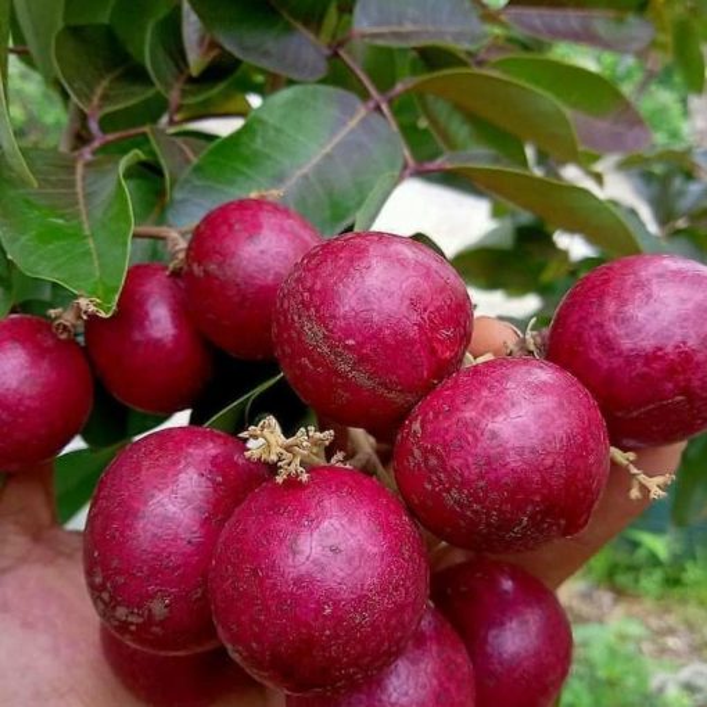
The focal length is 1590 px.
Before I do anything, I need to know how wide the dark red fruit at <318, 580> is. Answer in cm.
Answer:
Best guess: 3.0 cm.
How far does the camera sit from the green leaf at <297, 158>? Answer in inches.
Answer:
It's about 11.3 in away.
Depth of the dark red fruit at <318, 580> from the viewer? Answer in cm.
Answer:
That's 21.9 cm.
